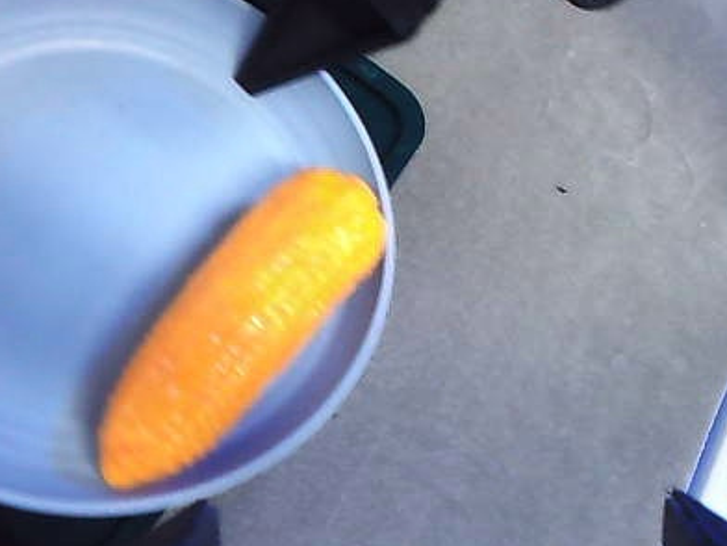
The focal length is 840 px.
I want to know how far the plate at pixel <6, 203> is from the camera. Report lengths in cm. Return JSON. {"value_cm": 31.9}
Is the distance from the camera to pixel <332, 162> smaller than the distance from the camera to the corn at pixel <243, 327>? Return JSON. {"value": false}
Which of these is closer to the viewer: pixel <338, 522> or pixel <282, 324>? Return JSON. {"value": "pixel <282, 324>"}
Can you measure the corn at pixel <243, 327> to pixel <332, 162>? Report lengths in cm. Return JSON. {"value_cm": 9.2}
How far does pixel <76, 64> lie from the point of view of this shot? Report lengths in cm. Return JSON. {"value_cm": 34.2}
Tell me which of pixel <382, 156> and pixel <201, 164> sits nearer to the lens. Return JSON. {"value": "pixel <201, 164>"}
